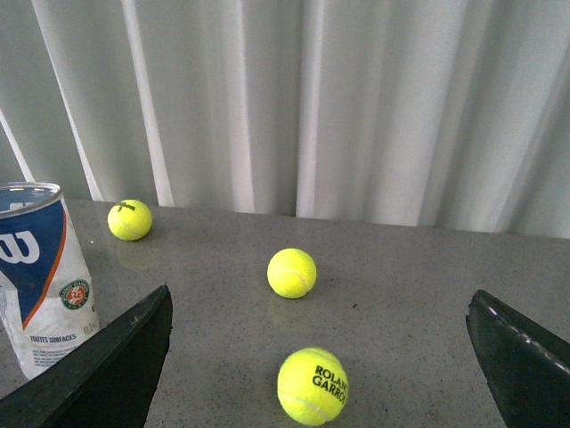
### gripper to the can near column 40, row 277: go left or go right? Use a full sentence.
To grasp the can near column 40, row 277, the jaws have to slide left.

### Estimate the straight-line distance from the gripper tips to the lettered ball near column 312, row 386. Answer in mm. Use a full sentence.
The separation between the fingertips and the lettered ball near column 312, row 386 measures 237 millimeters.

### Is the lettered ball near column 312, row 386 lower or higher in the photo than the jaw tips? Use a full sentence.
In the photo, the lettered ball near column 312, row 386 appears lower than the jaw tips.

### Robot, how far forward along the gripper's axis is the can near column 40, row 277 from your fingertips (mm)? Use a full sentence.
The approach-axis offset between the TCP and the can near column 40, row 277 is 141 millimeters.

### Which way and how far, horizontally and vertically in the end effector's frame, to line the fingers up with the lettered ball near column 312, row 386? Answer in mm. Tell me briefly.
You'd move 15 millimeters right and 207 millimeters down.

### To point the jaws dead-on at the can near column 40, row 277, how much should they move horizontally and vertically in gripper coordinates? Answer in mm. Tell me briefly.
You'd move 203 millimeters left and 111 millimeters down.

